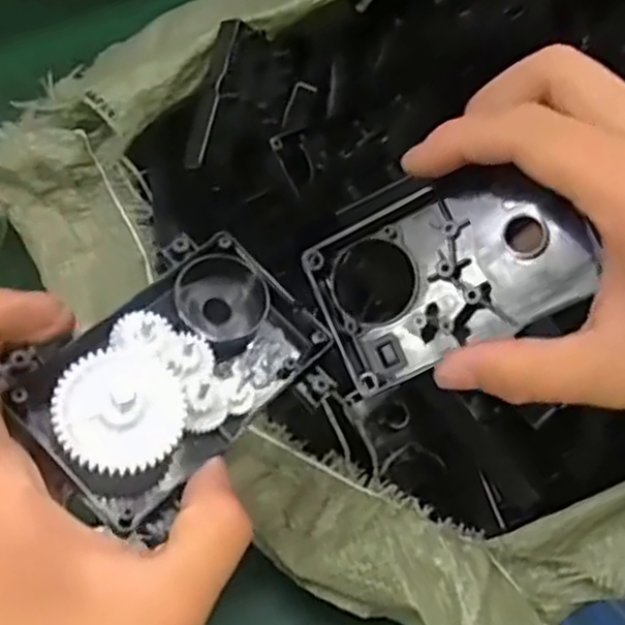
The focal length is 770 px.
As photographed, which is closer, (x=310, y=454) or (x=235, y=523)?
(x=235, y=523)

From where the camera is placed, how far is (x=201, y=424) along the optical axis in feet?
0.86

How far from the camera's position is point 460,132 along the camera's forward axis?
0.25 meters

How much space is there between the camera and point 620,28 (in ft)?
1.45

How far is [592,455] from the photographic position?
40.4 centimetres

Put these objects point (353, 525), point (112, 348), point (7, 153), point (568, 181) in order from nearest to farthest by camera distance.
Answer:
1. point (568, 181)
2. point (112, 348)
3. point (353, 525)
4. point (7, 153)

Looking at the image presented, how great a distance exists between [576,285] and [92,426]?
16.9cm

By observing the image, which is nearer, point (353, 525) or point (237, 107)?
point (353, 525)

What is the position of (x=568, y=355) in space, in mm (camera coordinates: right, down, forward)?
(84, 14, 252)

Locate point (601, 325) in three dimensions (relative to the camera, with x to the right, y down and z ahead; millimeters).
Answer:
(92, 4, 246)

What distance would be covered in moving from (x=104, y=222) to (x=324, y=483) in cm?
23.7

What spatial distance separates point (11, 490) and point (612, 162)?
190mm

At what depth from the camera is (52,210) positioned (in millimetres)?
519

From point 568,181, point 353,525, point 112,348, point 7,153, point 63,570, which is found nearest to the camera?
point 63,570

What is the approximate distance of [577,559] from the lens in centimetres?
41.4

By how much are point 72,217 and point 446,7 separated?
29.6 cm

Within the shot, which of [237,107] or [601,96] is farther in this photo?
[237,107]

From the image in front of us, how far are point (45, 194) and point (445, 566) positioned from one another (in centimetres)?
34.1

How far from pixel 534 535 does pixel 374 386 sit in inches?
7.12

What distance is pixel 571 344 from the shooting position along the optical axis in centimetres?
25.1

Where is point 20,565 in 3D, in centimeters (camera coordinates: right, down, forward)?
(-7.7, 6.7, 20.4)

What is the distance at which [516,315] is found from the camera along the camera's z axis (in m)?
0.28

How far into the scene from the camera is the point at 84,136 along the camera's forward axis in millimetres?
512
